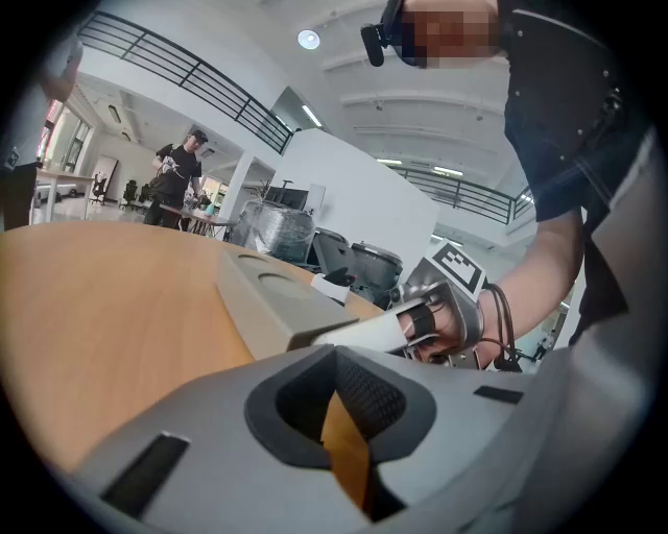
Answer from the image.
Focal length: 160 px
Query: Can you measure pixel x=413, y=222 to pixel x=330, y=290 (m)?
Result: 2.758
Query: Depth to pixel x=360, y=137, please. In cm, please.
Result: 710.9
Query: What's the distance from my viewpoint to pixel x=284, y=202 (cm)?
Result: 354.9
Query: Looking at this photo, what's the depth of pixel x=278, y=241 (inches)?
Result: 56.3
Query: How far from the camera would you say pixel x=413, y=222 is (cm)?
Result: 271.8
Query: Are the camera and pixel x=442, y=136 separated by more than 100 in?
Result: Yes.
